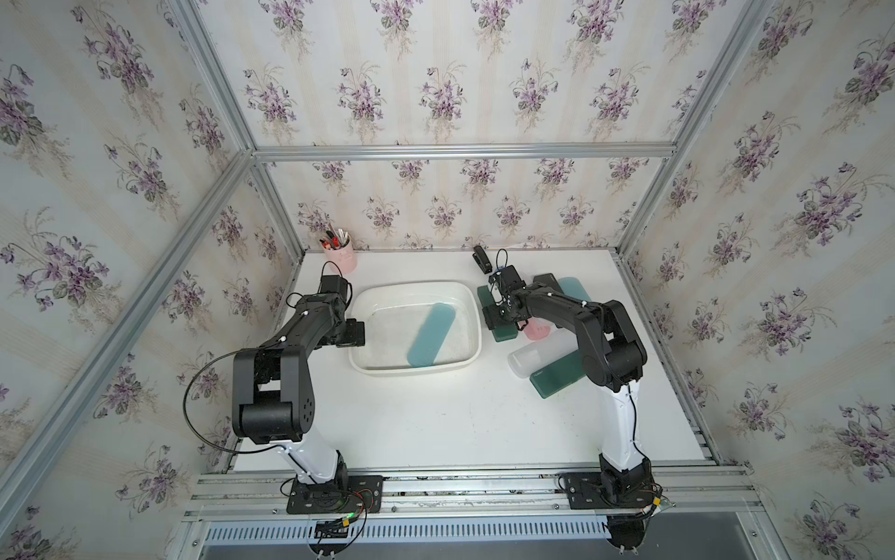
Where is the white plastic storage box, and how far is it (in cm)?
(394, 312), 106.0 cm
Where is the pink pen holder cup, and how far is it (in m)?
(345, 256), 1.099 m
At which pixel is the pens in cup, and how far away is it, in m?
(331, 242), 1.080 m
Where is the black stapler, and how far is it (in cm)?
(481, 259), 116.3 cm
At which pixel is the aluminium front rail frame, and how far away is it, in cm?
(703, 505), 74.2 cm
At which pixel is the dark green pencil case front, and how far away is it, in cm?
(549, 380), 90.9 cm
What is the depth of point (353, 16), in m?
0.752
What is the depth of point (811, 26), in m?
0.646
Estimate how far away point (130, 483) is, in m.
0.609
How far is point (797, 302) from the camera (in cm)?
67.3
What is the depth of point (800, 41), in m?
0.665
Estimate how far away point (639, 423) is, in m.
0.616
